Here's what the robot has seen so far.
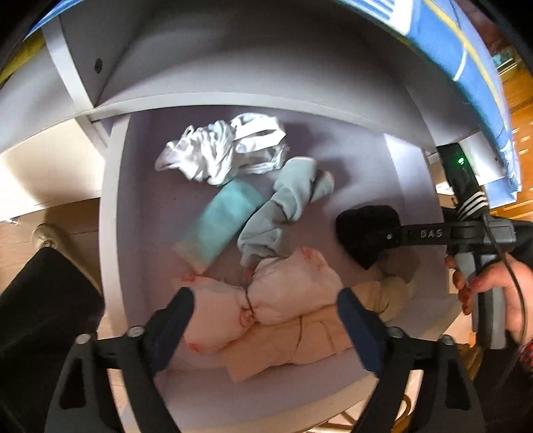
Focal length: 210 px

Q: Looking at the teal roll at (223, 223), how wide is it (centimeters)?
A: 4.7 cm
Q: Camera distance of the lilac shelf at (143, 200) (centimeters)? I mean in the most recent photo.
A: 21.9 cm
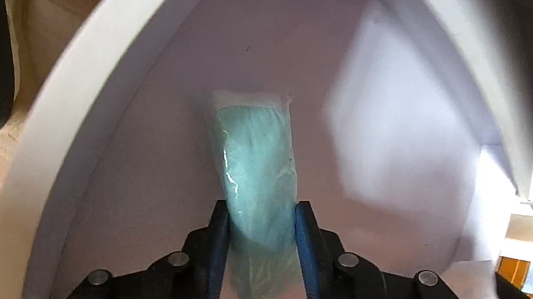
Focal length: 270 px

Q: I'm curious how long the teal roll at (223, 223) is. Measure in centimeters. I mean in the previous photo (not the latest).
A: 11.4 cm
